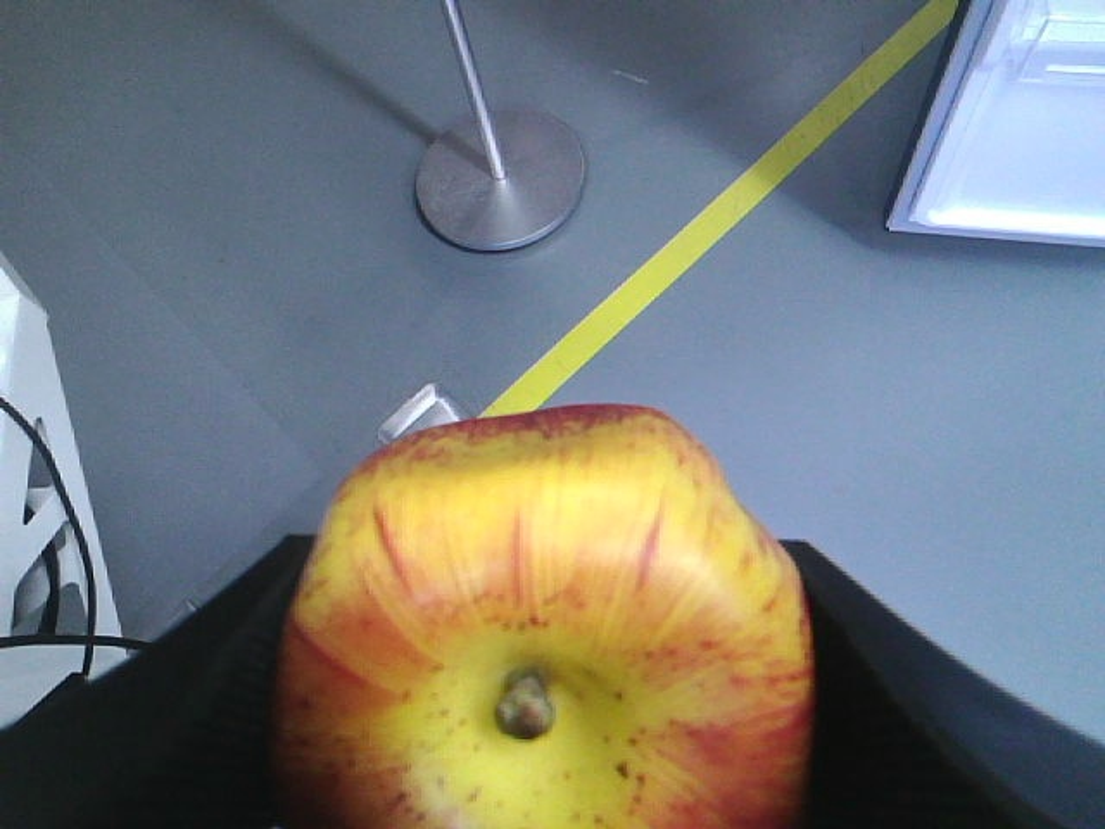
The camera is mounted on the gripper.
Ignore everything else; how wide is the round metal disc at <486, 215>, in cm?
About 27.8 cm, judging by the image.
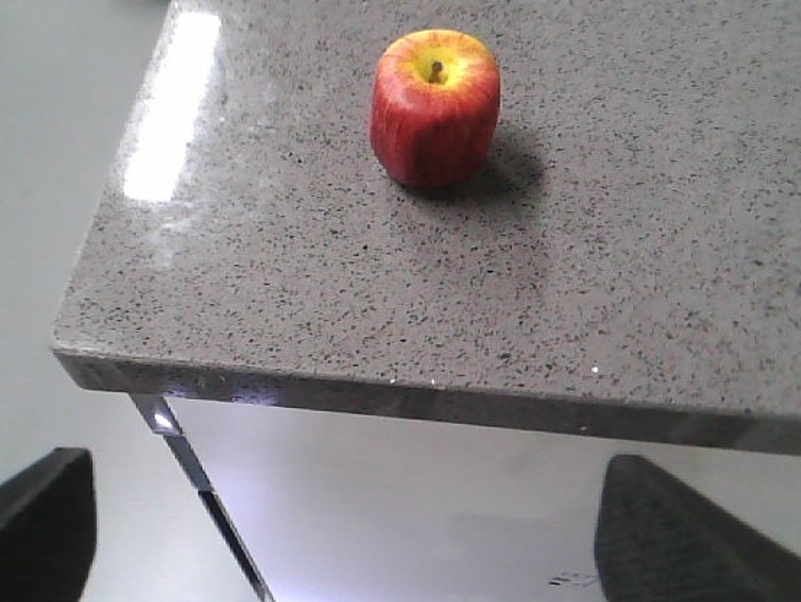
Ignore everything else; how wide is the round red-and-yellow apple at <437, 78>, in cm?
About 6.0 cm, judging by the image.
